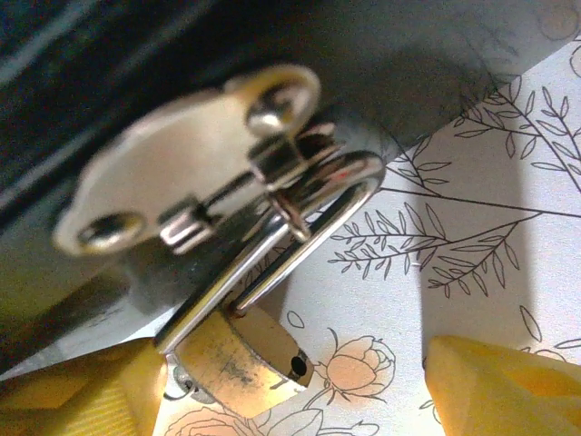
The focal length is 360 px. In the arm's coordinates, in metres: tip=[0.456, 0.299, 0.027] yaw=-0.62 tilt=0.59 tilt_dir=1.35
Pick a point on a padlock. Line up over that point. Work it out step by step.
Padlock: at (238, 361)
Going straight down, the gripper lands at: (297, 352)
Gap right in the image ~ -0.011 m
Gap up in the image ~ 0.000 m
Image right, in the arm's axes = (cos(yaw), sin(yaw)) = (cos(-0.62), sin(-0.62)) = (0.814, -0.581)
Image up, in the arm's axes = (-sin(yaw), cos(yaw)) = (0.581, 0.814)
Move = gap right * image right + gap up * image up = -0.011 * (0.814, -0.581) + 0.000 * (0.581, 0.814) = (-0.009, 0.006) m
Target = tip + move = (0.456, 0.299) + (-0.009, 0.006) = (0.447, 0.305) m
Distance to move = sqrt((-0.009)**2 + 0.006**2) = 0.011 m
Lined up before moving (within 0.02 m)? 0.011 < 0.02, so yes
